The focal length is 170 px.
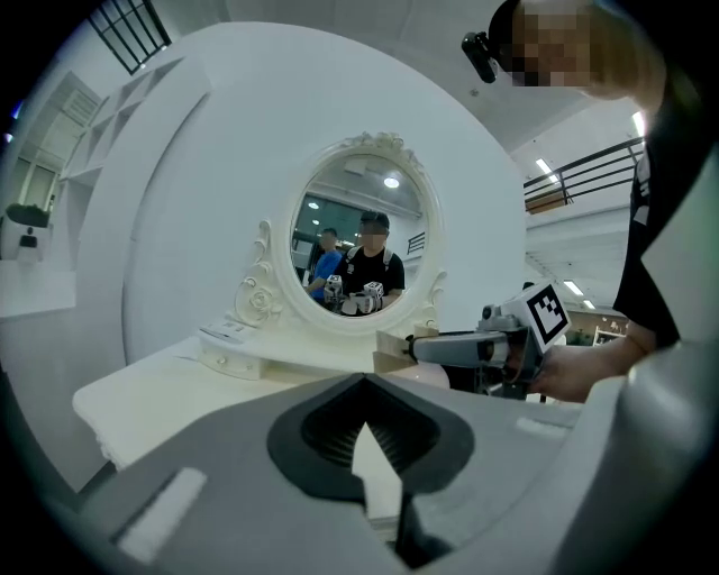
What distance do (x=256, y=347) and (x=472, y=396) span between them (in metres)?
0.430

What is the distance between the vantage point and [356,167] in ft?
1.701

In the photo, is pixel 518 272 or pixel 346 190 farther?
pixel 518 272

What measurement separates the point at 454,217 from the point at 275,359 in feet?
2.431

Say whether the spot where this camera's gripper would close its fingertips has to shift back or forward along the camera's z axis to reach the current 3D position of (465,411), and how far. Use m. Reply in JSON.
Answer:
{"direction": "back", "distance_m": 0.058}

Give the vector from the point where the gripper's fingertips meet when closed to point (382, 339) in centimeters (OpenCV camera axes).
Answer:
(1.6, 0.2, 6.9)

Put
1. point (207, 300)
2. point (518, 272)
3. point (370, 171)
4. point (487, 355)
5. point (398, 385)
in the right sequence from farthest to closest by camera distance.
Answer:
1. point (518, 272)
2. point (370, 171)
3. point (207, 300)
4. point (487, 355)
5. point (398, 385)

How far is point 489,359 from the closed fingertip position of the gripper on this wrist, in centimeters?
12.7

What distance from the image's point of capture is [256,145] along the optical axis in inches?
17.55

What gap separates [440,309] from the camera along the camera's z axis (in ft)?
1.857

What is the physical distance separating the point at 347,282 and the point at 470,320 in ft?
1.678

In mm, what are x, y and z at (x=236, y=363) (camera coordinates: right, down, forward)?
(-294, 177, 331)

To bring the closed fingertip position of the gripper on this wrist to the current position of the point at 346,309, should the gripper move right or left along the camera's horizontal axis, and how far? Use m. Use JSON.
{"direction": "left", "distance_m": 0.052}

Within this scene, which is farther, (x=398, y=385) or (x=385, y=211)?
(x=385, y=211)

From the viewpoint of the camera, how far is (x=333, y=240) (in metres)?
0.530

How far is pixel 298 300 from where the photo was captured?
1.513ft

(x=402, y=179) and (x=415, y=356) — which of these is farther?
(x=402, y=179)

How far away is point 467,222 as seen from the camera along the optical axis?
23.33 inches

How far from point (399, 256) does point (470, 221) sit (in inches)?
13.98

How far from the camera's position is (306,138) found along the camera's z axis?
464mm

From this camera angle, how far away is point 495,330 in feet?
0.562

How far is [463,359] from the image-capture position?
0.146 meters

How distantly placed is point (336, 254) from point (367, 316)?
0.221 m

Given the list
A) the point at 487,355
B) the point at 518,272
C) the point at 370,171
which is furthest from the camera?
the point at 518,272

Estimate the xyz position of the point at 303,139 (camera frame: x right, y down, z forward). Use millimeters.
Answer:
(-198, -522, 464)

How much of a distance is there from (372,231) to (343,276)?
18.1 centimetres

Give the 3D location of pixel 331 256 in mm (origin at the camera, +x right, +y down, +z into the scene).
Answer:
(-91, -103, 530)
